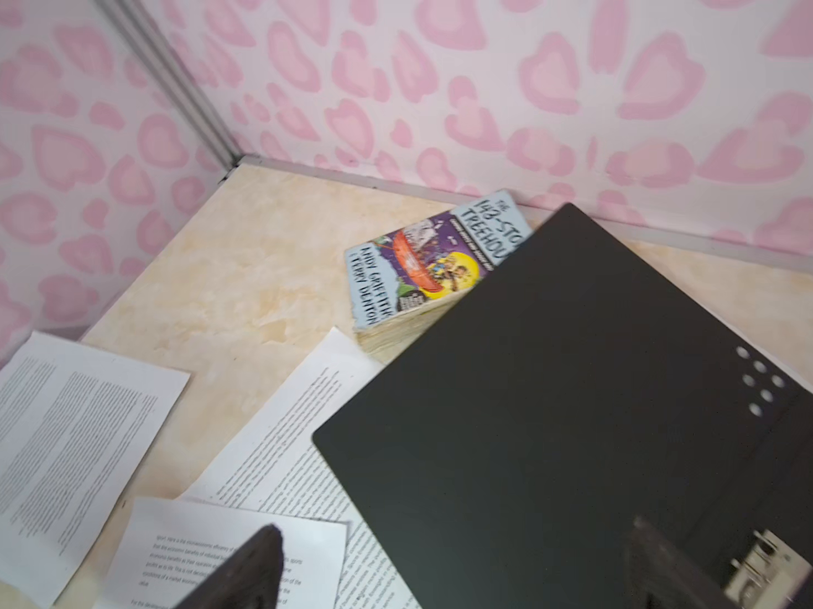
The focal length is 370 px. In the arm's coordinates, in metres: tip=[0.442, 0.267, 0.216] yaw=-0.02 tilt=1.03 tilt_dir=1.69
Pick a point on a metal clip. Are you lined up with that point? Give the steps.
Metal clip: at (773, 572)
Spot straight below the gripper: (509, 564)
Gap right in the image: about 0.164 m
Gap up in the image: about -0.006 m
Image right, in the arm's axes = (cos(yaw), sin(yaw)) = (cos(-0.02), sin(-0.02)) = (1.000, -0.020)
Image up, in the arm's axes = (-sin(yaw), cos(yaw)) = (0.020, 1.000)
Move = gap right * image right + gap up * image up = 0.164 * (1.000, -0.020) + (-0.006) * (0.020, 1.000) = (0.164, -0.009) m
New position = tip + move = (0.442, 0.267) + (0.164, -0.009) = (0.606, 0.258) m
Length of the move = sqrt(0.164^2 + (-0.009)^2) = 0.164 m
Lined up (within 0.02 m)? 0.164 >= 0.02, so no
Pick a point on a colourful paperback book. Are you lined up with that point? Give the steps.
Colourful paperback book: at (412, 270)
Spot straight below the gripper: (509, 564)
Gap right in the image: about -0.076 m
Gap up in the image: about 0.245 m
Image right, in the arm's axes = (cos(yaw), sin(yaw)) = (cos(-0.02), sin(-0.02)) = (1.000, -0.020)
Image up, in the arm's axes = (-sin(yaw), cos(yaw)) = (0.020, 1.000)
Move = gap right * image right + gap up * image up = -0.076 * (1.000, -0.020) + 0.245 * (0.020, 1.000) = (-0.071, 0.247) m
New position = tip + move = (0.442, 0.267) + (-0.071, 0.247) = (0.371, 0.514) m
Length of the move = sqrt((-0.071)^2 + 0.247^2) = 0.257 m
Lined up (within 0.02 m)? 0.257 >= 0.02, so no
